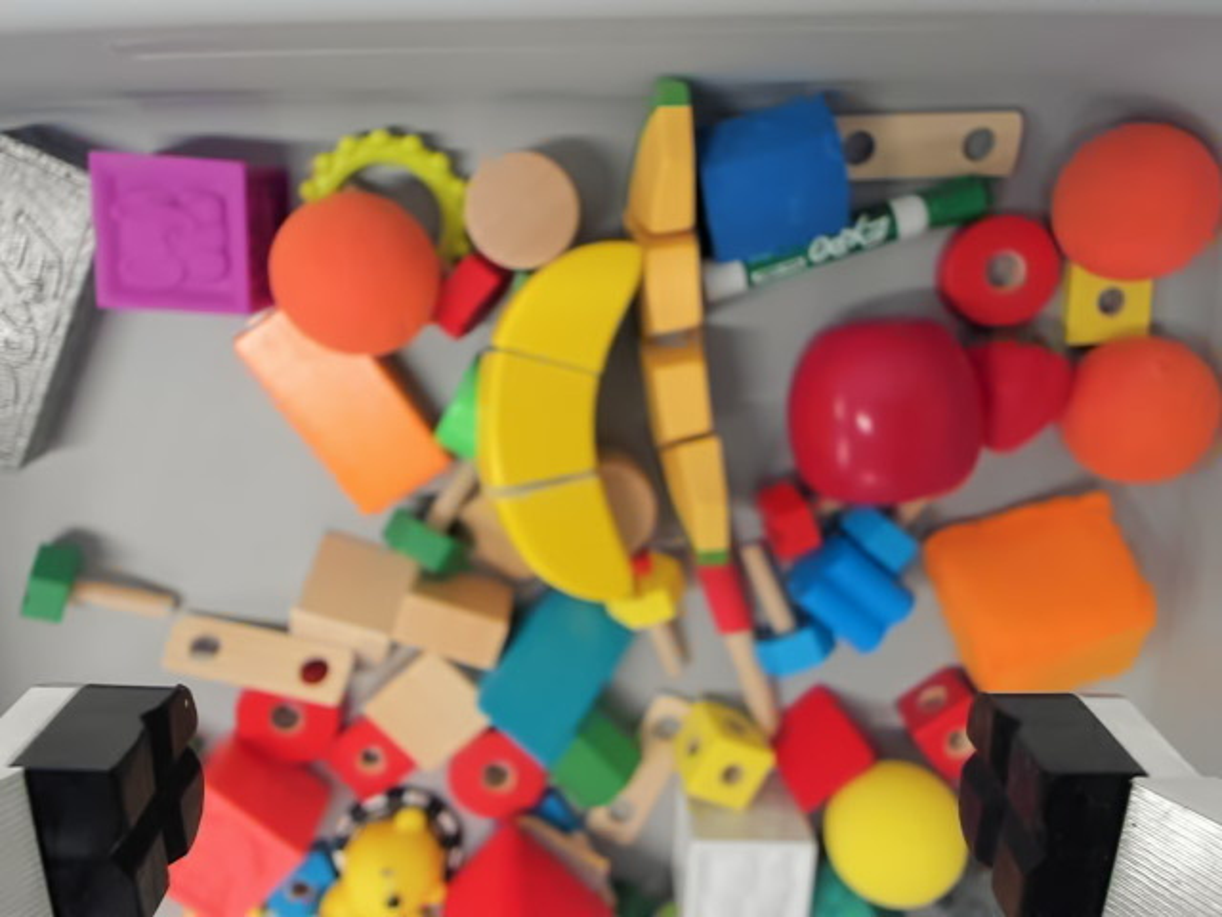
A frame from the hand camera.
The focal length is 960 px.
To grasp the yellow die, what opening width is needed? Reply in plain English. It's about 4.6 centimetres across.
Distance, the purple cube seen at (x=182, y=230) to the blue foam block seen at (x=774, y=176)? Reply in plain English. roughly 21.5 centimetres
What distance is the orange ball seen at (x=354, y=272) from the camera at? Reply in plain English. 34.3 centimetres.
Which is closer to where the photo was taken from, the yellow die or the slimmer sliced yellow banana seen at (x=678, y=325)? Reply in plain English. The slimmer sliced yellow banana.
